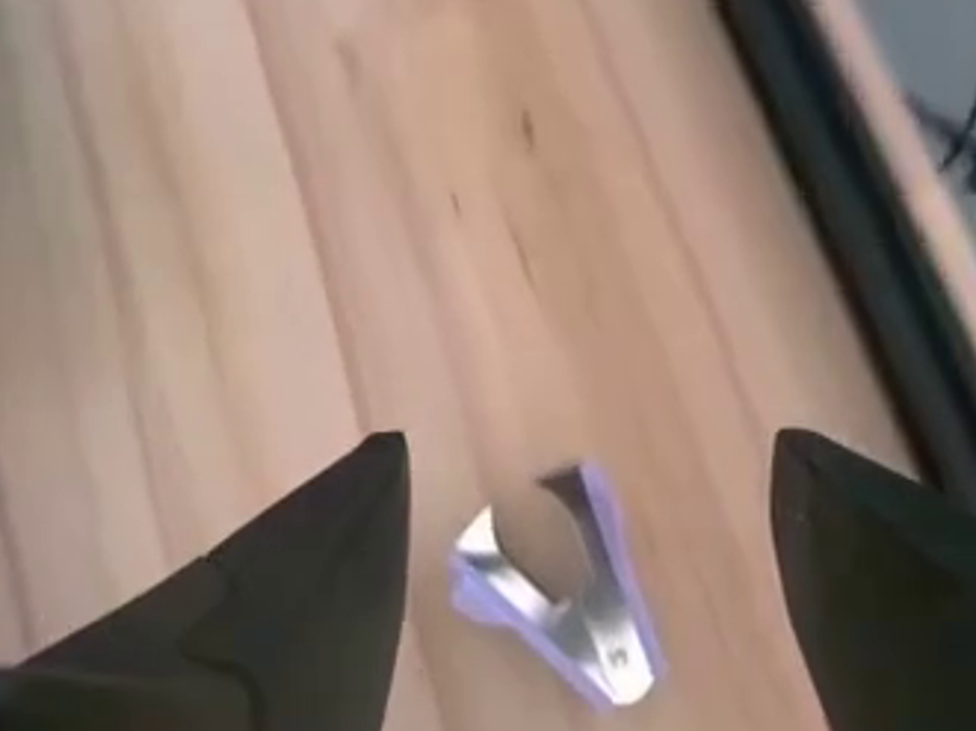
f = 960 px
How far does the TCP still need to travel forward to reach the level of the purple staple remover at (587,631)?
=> 0.09 m.
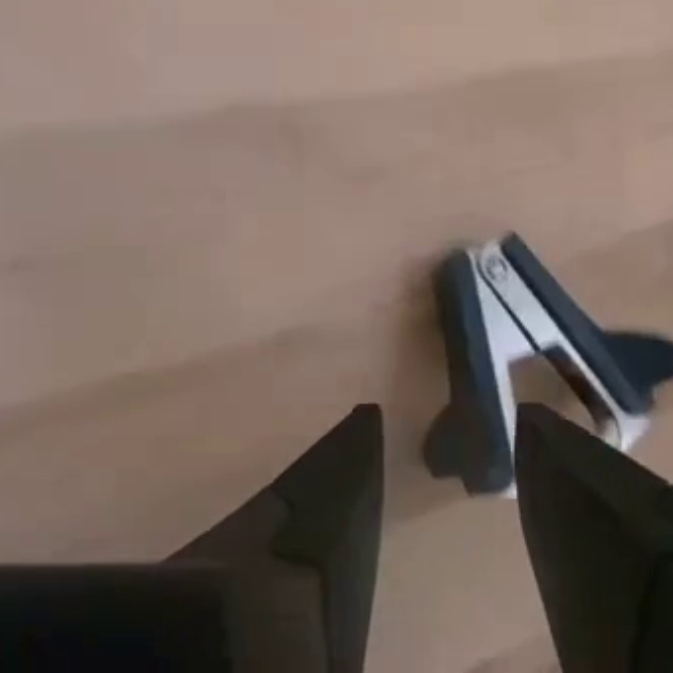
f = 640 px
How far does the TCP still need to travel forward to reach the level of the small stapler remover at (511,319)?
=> 0.04 m.
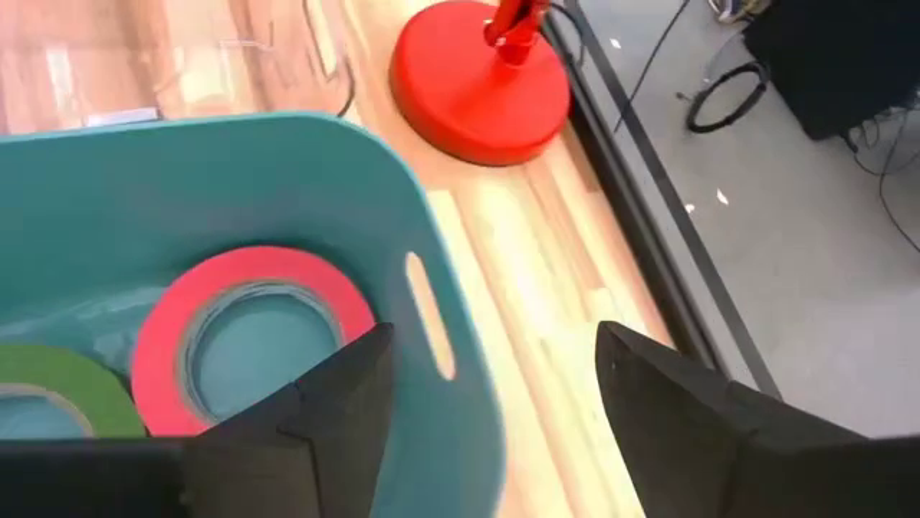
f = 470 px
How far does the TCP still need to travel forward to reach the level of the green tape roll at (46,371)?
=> 0.08 m.
